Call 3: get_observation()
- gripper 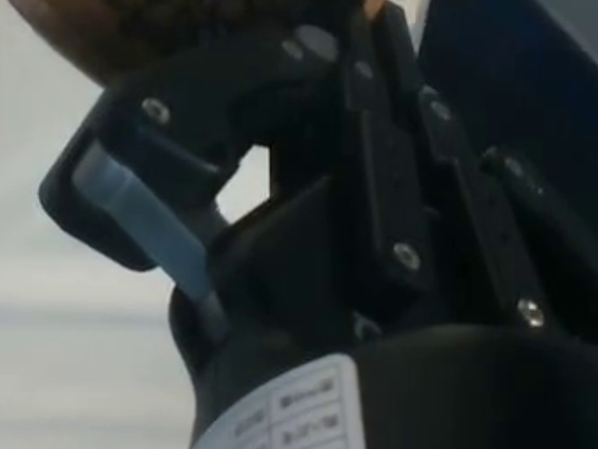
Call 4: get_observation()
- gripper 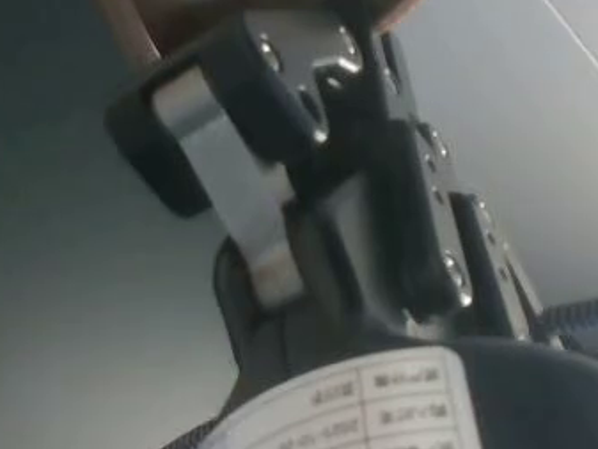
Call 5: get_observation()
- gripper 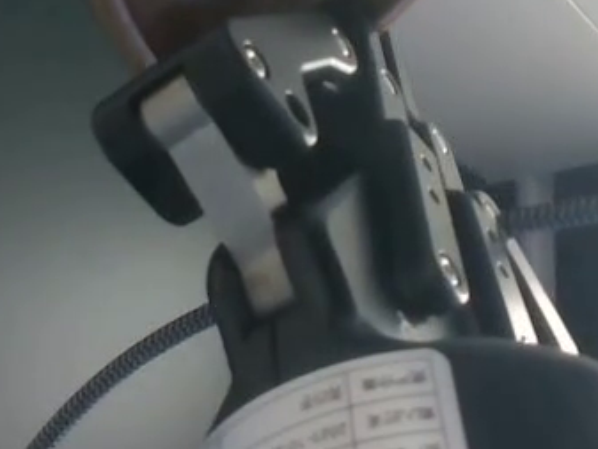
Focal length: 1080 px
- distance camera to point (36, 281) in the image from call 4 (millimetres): 1224
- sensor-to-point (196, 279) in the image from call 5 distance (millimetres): 1511
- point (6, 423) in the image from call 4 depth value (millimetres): 1160
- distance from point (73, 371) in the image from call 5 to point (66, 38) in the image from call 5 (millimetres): 433
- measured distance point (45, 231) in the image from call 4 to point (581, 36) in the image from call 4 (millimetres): 718
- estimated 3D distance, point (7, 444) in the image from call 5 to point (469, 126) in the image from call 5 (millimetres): 1157
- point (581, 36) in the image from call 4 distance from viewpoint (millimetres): 1407
